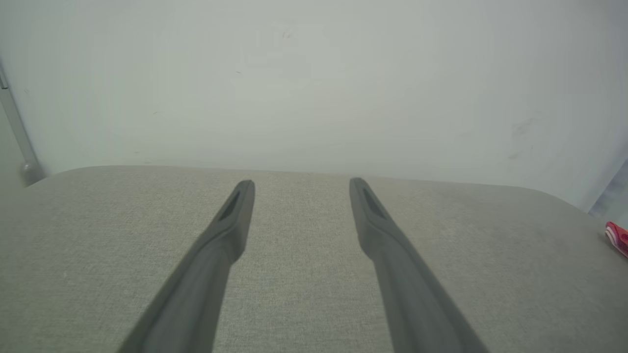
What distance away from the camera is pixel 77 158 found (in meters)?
0.634

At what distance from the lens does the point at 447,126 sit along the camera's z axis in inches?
26.91

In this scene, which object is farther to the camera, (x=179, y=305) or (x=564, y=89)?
(x=564, y=89)

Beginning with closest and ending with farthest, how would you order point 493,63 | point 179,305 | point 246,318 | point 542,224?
point 179,305, point 246,318, point 542,224, point 493,63

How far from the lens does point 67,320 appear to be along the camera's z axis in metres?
0.183

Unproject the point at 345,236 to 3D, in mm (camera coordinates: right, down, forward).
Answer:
(41, 88, 315)

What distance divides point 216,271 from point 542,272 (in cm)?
41.0

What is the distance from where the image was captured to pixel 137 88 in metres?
0.563

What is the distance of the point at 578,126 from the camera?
2.409ft

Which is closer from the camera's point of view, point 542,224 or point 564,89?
point 542,224

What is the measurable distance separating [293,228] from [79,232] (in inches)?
9.93

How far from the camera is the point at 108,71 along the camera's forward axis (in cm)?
53.9

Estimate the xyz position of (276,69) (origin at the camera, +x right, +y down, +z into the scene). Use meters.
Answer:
(-0.089, -0.237, 0.574)

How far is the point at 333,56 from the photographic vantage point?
572 mm

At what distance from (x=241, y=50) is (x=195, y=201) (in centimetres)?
37.6

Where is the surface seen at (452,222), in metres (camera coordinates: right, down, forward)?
(0.215, 0.084, 0.373)

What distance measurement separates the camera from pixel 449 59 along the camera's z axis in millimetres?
602

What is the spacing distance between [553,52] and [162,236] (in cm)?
97.9

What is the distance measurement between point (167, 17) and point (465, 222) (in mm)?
703

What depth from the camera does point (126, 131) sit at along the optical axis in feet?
1.997

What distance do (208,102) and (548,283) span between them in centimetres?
70.2

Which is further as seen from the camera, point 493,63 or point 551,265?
point 493,63

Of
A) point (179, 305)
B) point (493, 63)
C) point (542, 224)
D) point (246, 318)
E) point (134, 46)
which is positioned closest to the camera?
point (179, 305)
